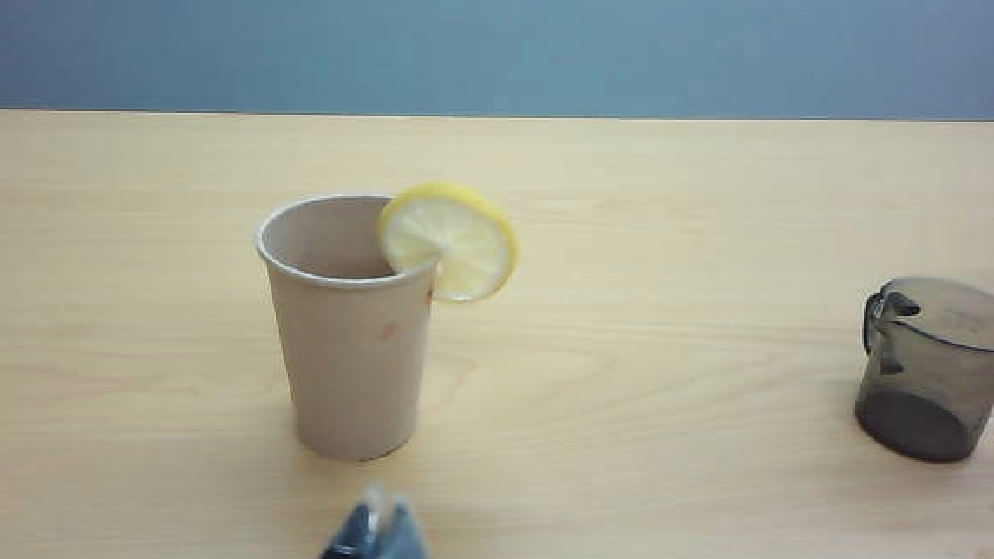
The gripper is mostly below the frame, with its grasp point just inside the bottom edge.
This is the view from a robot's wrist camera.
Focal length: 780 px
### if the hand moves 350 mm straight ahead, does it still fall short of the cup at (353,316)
No

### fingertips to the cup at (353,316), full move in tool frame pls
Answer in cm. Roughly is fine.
3 left; 9 down; 17 forward

